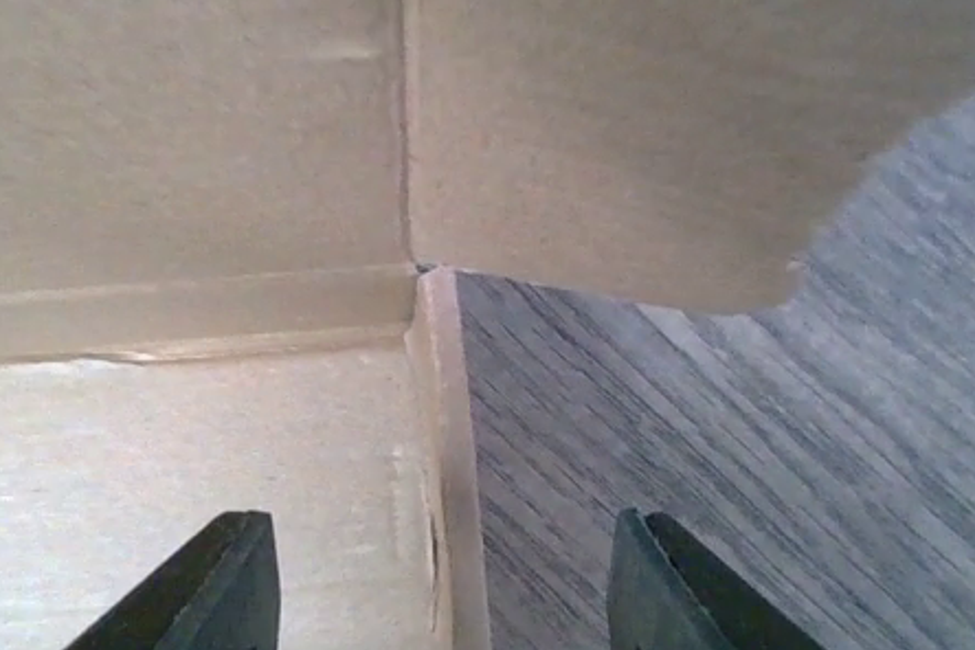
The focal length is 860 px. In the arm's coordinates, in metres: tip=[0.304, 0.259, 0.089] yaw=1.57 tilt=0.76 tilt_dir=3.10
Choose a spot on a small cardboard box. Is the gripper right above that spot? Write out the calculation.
Small cardboard box: pixel (154, 40)
Spot straight below the gripper: (427, 552)
Error right in the picture ≈ -0.027 m
Error up in the picture ≈ 0.045 m
Picture right, in the arm's axes = (cos(yaw), sin(yaw)) = (cos(1.57), sin(1.57)) = (0.001, 1.000)
Picture up, in the arm's axes = (-sin(yaw), cos(yaw)) = (-1.000, 0.001)
Move = error right × picture right + error up × picture up = -0.027 × (0.001, 1.000) + 0.045 × (-1.000, 0.001) = (-0.045, -0.027) m
Goal = tip + move = (0.304, 0.259) + (-0.045, -0.027) = (0.259, 0.232) m
Distance to move = √((-0.045)² + (-0.027)²) = 0.052 m
Lined up (within 0.02 m)? 0.052 ≥ 0.02, so no
